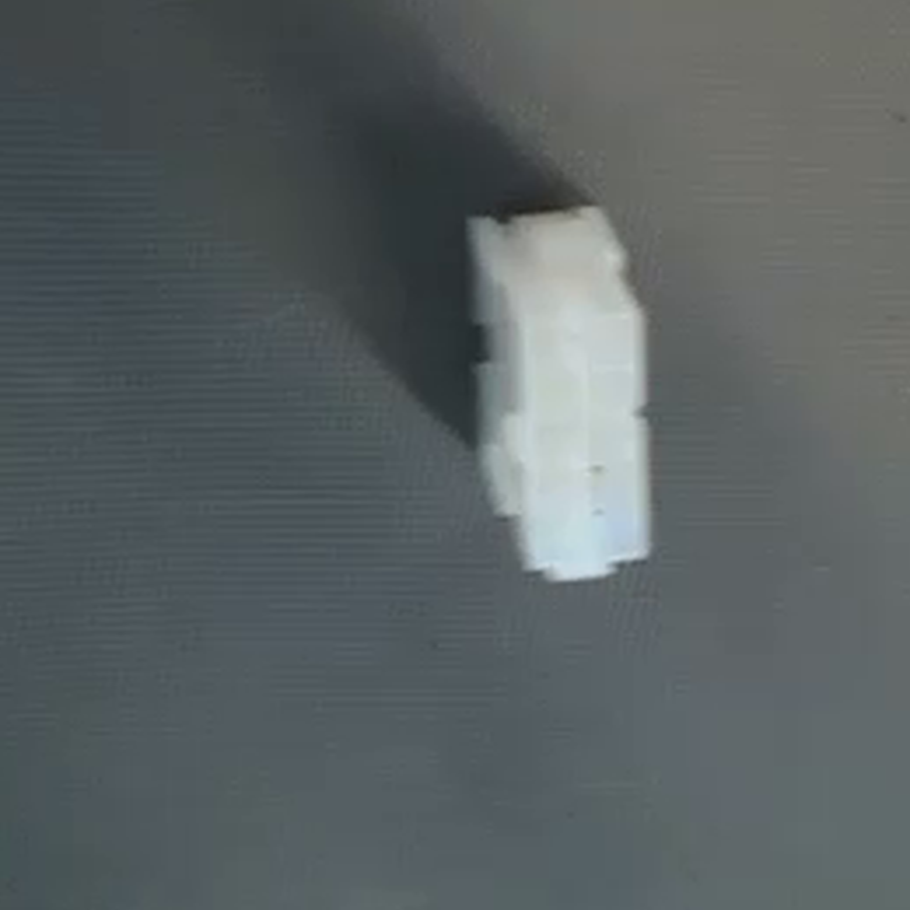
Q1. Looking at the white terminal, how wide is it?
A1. 1.6 cm

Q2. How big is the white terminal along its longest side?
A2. 3.4 cm

